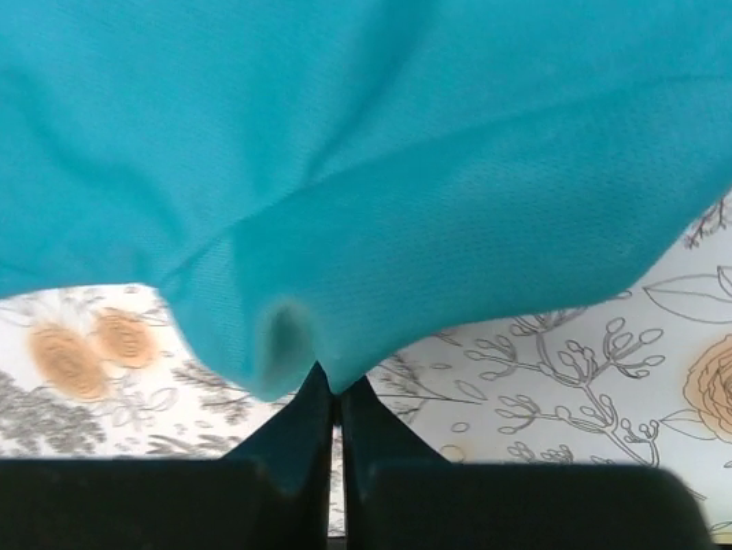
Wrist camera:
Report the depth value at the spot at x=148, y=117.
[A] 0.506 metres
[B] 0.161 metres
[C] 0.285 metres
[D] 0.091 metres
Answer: [B]
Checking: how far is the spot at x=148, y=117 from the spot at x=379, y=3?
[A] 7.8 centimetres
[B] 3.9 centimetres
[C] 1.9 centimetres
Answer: [A]
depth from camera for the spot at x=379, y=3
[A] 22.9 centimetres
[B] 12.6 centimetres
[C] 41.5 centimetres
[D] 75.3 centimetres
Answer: [B]
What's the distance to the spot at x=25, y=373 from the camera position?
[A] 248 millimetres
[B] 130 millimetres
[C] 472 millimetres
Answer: [A]
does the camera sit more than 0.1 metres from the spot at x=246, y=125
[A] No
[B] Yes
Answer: [B]
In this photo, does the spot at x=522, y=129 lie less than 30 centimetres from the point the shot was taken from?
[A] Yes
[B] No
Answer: [A]
